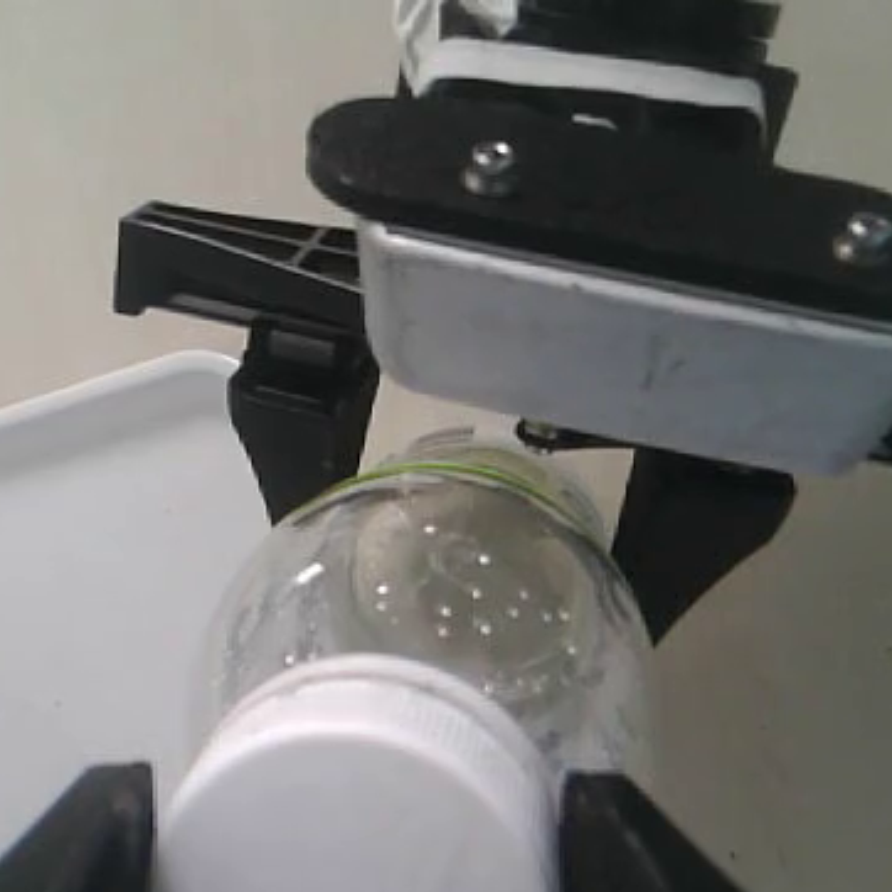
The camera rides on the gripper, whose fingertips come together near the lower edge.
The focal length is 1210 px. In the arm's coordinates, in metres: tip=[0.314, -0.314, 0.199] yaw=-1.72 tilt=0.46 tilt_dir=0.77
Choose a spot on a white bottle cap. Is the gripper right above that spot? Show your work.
White bottle cap: pixel (356, 880)
Where the gripper would land: (371, 859)
Error right in the image: about 0.004 m
Error up in the image: about 0.004 m
Image right, in the arm's axes = (cos(yaw), sin(yaw)) = (cos(-1.72), sin(-1.72)) = (-0.149, -0.989)
Image up, in the arm's axes = (-sin(yaw), cos(yaw)) = (0.989, -0.149)
Move = error right * image right + error up * image up = 0.004 * (-0.149, -0.989) + 0.004 * (0.989, -0.149) = (0.003, -0.005) m
Target = tip + move = (0.314, -0.314) + (0.003, -0.005) = (0.317, -0.319) m
Distance to move = sqrt(0.003^2 + (-0.005)^2) = 0.006 m
Lined up (within 0.02 m)? 0.006 < 0.02, so yes
